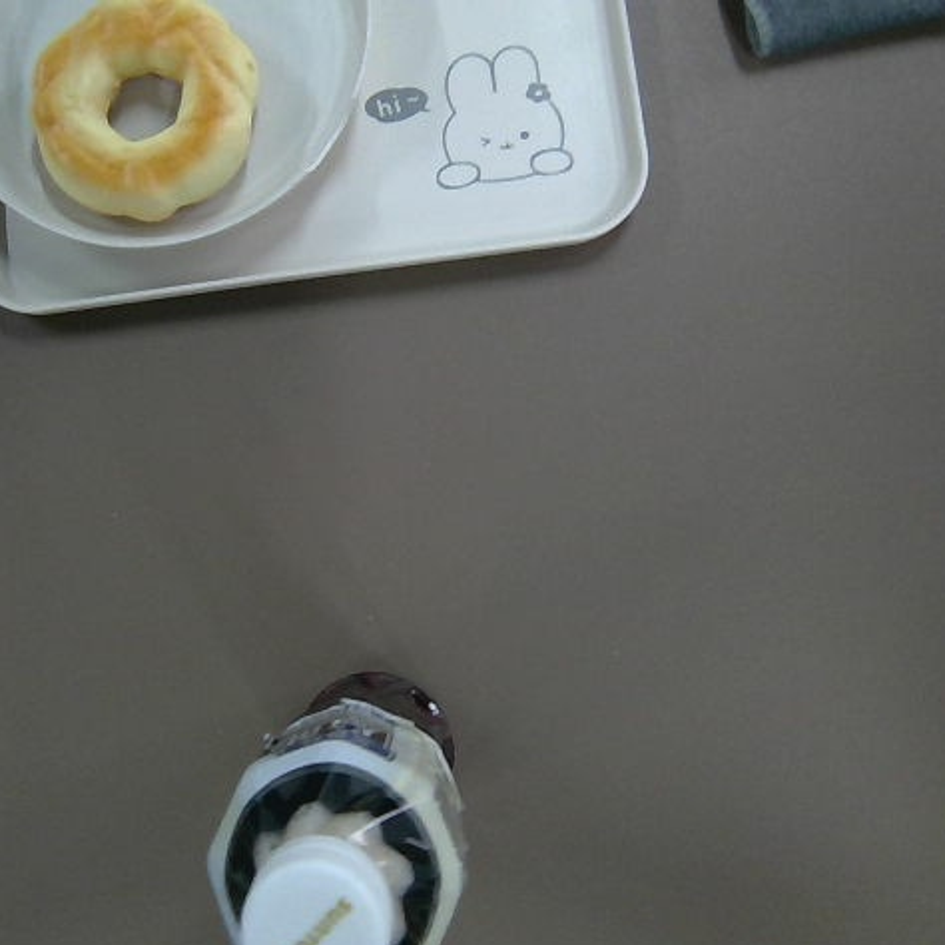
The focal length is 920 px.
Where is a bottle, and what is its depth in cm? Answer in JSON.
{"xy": [337, 848], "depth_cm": 20.0}
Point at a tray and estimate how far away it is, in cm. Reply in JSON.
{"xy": [491, 140], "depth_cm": 41.4}
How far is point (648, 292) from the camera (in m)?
0.400
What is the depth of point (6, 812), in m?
0.406
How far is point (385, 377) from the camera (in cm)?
40.8
